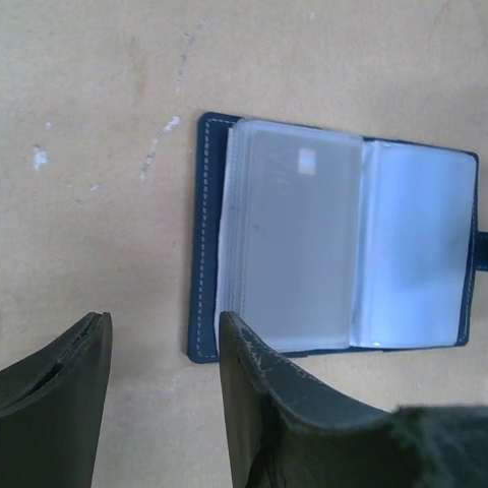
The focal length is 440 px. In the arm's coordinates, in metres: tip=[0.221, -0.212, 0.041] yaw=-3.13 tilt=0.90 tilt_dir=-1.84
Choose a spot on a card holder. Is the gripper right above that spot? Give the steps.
Card holder: pixel (346, 241)
Where the gripper would land: (141, 311)
Error right in the picture ≈ 0.090 m
Error up in the picture ≈ 0.029 m
Picture right, in the arm's axes = (cos(yaw), sin(yaw)) = (cos(-3.13), sin(-3.13)) = (-1.000, -0.012)
Picture up, in the arm's axes = (-sin(yaw), cos(yaw)) = (0.012, -1.000)
Move = error right × picture right + error up × picture up = 0.090 × (-1.000, -0.012) + 0.029 × (0.012, -1.000) = (-0.090, -0.030) m
Target = tip + move = (0.221, -0.212) + (-0.090, -0.030) = (0.131, -0.242) m
Length of the move = √((-0.090)² + (-0.030)²) = 0.095 m
Lined up (within 0.02 m)? 0.095 ≥ 0.02, so no
